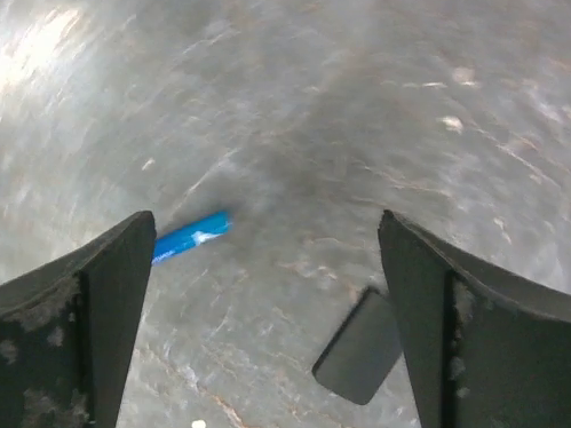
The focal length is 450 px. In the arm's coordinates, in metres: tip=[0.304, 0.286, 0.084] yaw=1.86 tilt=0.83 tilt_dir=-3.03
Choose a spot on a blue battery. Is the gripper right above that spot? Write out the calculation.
Blue battery: at (190, 235)
Going straight down, the gripper lands at: (238, 194)
Gap right in the picture ≈ -0.023 m
Gap up in the picture ≈ -0.018 m
Picture right, in the arm's axes = (cos(yaw), sin(yaw)) = (cos(1.86), sin(1.86)) = (-0.285, 0.958)
Picture up, in the arm's axes = (-sin(yaw), cos(yaw)) = (-0.958, -0.285)
Move = gap right × picture right + gap up × picture up = -0.023 × (-0.285, 0.958) + (-0.018) × (-0.958, -0.285) = (0.024, -0.017) m
New position = tip + move = (0.304, 0.286) + (0.024, -0.017) = (0.328, 0.269) m
Distance to move = √(0.024² + (-0.017)²) = 0.029 m
Lined up (within 0.02 m)? 0.029 ≥ 0.02, so no
